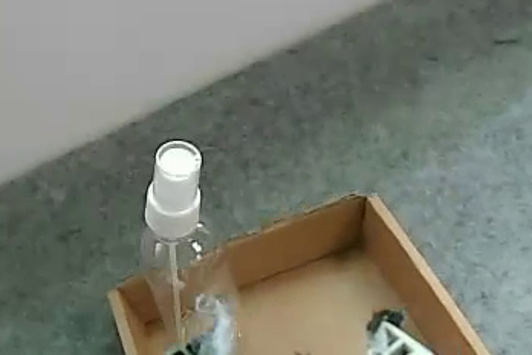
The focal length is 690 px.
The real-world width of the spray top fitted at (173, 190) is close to 20 millimetres.
